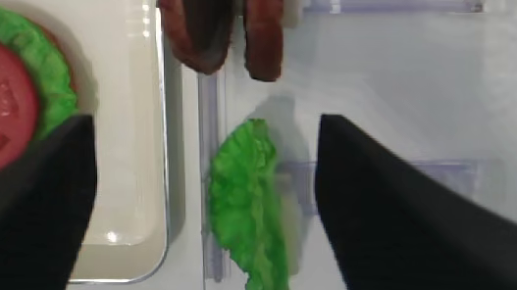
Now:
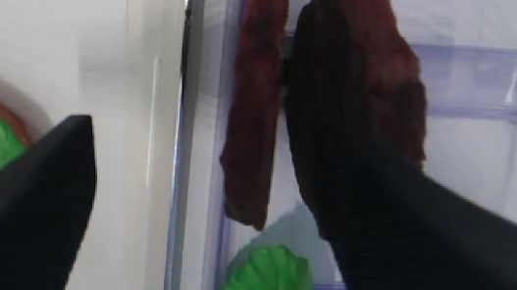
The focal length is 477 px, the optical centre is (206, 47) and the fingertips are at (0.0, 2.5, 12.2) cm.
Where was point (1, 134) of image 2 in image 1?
[36, 37]
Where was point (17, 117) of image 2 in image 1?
[50, 34]
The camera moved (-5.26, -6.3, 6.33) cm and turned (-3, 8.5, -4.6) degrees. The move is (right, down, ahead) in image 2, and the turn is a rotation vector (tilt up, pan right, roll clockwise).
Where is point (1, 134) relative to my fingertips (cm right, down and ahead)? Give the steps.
Same point in image 1: (36, 37)
Lens distortion: small
Corrected for the turn = (36, 37) rotated by (3, -8.5, 4.6) degrees = (-47, -7)
Shift in y = -7 - 134 = -141 px
Pixels from centre = -7 - 47 = -54 px
Depth = (focal length × move down - pixels from centre × move ahead) / shift = (477 × (-6.3) - (-54) × 6.33) / (-141) = (-3005.1 - (-341.82)) / (-141) = -2663.28 / (-141) = 18.9 cm
Right of the camera = (x - centre x) × depth / focal length = (1 - 206) × 18.9 / 477 = -8.1 cm
Down from the camera = (y - centre y) × depth / focal length = (134 - 47) × 18.9 / 477 = 3.4 cm
Offset = (right, down, depth) - fingertips = (-8.1, 3.4, 18.9) - (0.0, 2.5, 12.2) = (-8.1, 0.9, 6.7) cm
Is that point where the fingertips would close? no
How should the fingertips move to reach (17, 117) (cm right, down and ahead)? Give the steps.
Same point in image 1: (50, 34)
Lens distortion: small
Corrected for the turn = (50, 34) rotated by (3, -8.5, 4.6) degrees = (-31, -9)
Shift in y = -9 - 117 = -126 px
Pixels from centre = -9 - 47 = -56 px
Depth = (focal length × move down - pixels from centre × move ahead) / shift = (477 × (-6.3) - (-56) × 6.33) / (-126) = (-3005.1 - (-354.48)) / (-126) = -2650.62 / (-126) = 21.0 cm
Right of the camera = (x - centre x) × depth / focal length = (17 - 206) × 21.0 / 477 = -8.3 cm
Down from the camera = (y - centre y) × depth / focal length = (117 - 47) × 21.0 / 477 = 3.1 cm
Offset = (right, down, depth) - fingertips = (-8.3, 3.1, 21.0) - (0.0, 2.5, 12.2) = (-8.3, 0.6, 8.8) cm
Is that point where the fingertips would close? no
